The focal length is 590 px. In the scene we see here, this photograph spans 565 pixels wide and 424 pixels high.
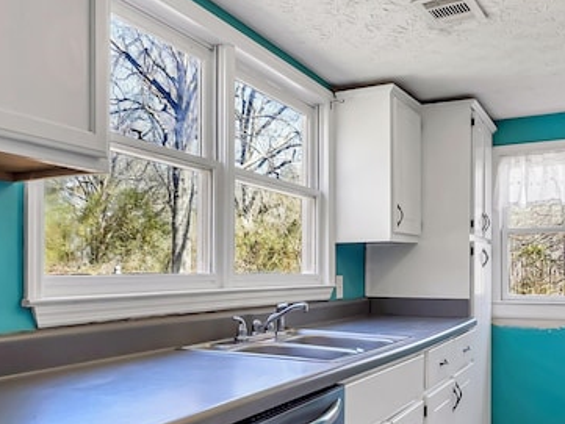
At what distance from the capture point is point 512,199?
3851mm

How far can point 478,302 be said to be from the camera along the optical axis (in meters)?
3.42

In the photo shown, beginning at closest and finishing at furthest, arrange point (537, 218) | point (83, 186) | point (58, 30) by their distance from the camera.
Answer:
point (58, 30), point (83, 186), point (537, 218)

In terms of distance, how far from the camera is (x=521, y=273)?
152 inches

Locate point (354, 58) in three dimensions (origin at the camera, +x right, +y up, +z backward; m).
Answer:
(0.33, 0.70, -2.84)

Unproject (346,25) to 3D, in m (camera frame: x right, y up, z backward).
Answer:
(0.26, 0.74, -2.49)

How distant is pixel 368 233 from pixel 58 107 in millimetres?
2079

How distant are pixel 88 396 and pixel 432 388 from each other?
162 centimetres

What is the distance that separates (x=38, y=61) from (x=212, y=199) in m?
1.17

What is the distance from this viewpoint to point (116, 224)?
1.88 meters

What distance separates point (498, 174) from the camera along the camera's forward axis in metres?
3.92

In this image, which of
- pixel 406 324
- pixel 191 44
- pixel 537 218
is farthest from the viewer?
pixel 537 218

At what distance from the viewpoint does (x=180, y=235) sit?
2170mm

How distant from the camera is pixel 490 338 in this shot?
3751mm

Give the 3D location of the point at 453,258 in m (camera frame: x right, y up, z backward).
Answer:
(0.97, -0.27, -3.37)

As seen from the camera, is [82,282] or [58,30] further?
[82,282]

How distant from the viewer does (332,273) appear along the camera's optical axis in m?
3.06

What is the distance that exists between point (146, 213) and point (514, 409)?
2829 mm

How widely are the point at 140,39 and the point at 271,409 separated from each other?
1345mm

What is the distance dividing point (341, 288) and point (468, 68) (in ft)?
4.21

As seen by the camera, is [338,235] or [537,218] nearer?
[338,235]

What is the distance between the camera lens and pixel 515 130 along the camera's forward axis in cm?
390

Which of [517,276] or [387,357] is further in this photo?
[517,276]
